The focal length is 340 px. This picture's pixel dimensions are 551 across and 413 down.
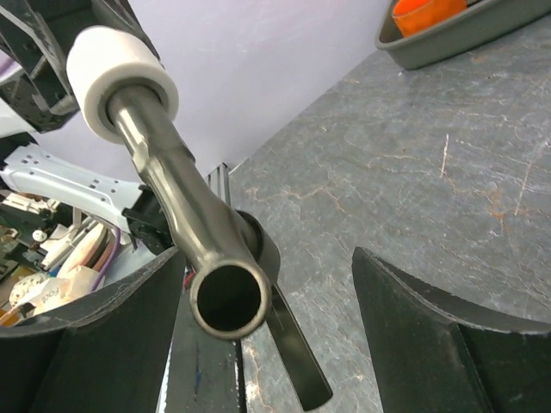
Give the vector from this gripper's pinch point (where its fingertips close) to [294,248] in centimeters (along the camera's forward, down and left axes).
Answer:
(29.3, 3.3, -2.8)

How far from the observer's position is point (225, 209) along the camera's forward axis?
0.097 metres

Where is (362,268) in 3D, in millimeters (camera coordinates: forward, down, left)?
(132, 24, -35)

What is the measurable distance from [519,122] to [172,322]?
1.226ft

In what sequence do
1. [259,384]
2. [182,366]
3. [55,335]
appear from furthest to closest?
1. [182,366]
2. [259,384]
3. [55,335]

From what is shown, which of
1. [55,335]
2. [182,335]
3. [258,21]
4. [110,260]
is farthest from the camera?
[110,260]

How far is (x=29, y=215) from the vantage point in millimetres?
1260

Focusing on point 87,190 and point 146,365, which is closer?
point 146,365

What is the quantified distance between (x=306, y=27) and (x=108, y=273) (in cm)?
74.7

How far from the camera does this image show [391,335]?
0.330 feet

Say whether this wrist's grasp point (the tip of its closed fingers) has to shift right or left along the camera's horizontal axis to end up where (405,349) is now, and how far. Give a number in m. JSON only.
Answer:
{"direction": "right", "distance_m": 0.037}

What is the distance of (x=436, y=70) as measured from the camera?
48.0cm

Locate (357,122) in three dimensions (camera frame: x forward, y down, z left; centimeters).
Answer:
(53.3, -13.5, -13.3)

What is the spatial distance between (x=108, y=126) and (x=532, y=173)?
0.333 m

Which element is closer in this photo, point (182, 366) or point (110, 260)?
point (182, 366)

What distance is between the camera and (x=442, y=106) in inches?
16.72

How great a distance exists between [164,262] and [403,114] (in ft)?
1.433

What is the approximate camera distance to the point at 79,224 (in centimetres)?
132.7

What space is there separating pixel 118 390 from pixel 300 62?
740 millimetres

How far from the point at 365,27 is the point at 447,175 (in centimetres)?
49.4

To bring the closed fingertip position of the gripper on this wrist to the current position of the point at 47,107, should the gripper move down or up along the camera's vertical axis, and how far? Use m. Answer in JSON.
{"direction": "up", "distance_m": 0.088}

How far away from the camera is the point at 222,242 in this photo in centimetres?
8.4

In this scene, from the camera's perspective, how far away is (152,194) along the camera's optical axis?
0.495 meters

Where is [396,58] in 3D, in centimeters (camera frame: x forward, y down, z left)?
(51.1, -22.9, -18.8)

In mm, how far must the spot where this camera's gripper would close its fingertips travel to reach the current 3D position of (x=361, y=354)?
195

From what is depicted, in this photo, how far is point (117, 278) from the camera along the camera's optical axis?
2.597 feet

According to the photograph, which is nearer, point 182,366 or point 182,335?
point 182,366
